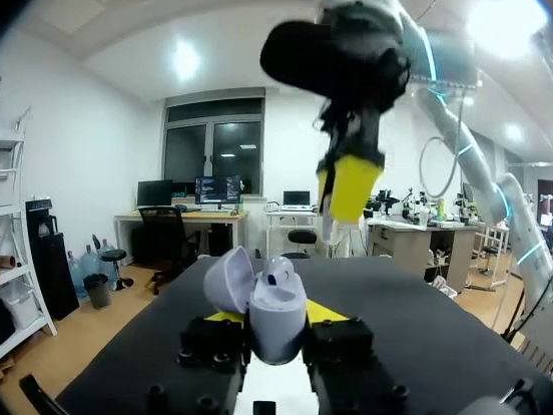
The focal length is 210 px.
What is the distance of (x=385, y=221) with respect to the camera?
163.1 cm

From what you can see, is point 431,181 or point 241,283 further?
point 431,181

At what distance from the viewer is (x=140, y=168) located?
8.474ft

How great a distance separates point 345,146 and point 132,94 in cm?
333.9

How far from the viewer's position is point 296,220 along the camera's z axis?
90.96 inches

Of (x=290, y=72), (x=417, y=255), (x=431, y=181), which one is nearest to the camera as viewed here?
(x=290, y=72)

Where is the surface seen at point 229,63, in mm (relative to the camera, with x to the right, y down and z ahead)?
(-533, -1681, 1995)

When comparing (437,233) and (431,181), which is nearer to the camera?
(437,233)

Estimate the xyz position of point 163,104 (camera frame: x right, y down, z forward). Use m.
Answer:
(-1.839, -1.723, 2.820)

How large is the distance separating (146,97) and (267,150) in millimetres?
2080

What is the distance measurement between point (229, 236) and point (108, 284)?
1481 mm

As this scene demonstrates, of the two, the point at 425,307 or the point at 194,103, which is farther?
the point at 194,103

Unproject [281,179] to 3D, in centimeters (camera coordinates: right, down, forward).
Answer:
(5.9, -36.3, 276.0)

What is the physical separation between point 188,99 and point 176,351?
3.382m

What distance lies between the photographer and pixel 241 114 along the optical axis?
9.432 ft

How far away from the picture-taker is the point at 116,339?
8.50 inches

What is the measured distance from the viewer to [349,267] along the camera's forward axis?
0.597 m

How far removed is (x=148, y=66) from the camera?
1.696 metres

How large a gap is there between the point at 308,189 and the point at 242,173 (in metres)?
0.934

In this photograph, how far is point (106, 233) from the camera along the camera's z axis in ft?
6.254

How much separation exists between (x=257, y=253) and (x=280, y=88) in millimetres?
2310

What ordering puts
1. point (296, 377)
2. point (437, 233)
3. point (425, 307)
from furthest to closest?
point (437, 233), point (425, 307), point (296, 377)

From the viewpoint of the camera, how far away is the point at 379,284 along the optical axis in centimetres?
46.2
